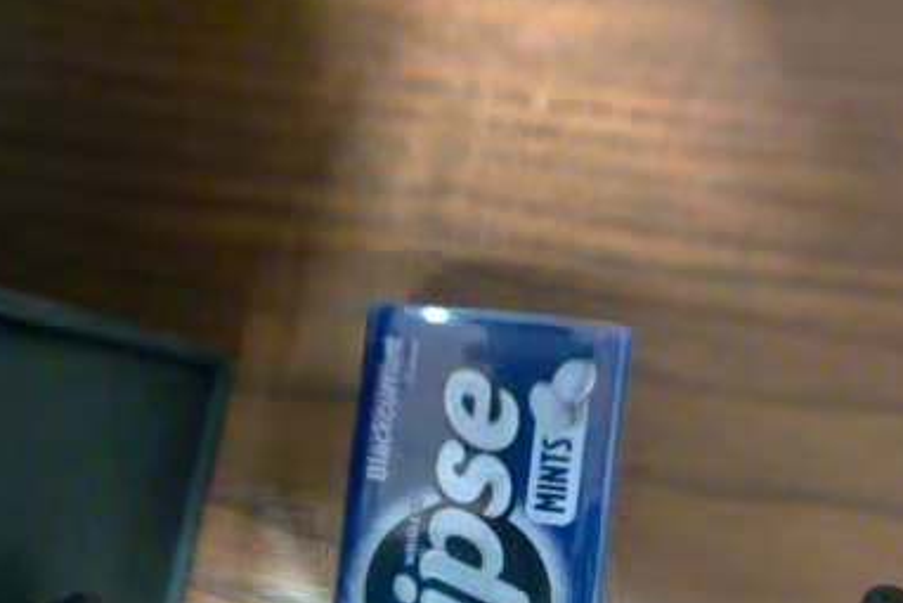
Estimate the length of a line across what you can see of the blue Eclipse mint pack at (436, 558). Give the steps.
Real size ≈ 3.7 cm
Endpoints: (343, 547), (604, 578)
Apparent size = √((604 − 343)² + (578 − 547)²) = 263 px
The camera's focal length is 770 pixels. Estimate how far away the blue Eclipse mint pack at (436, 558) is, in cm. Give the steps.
Depth = focal length × real size ÷ apparent size = 770 × 3.7 ÷ 263 = 10.8 cm
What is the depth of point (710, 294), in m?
0.130
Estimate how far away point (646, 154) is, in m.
0.132
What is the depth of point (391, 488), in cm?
10.9
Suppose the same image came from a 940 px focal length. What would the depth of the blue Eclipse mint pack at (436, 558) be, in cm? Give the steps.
Depth = focal length × real size ÷ apparent size = 940 × 3.7 ÷ 263 = 13.2 cm
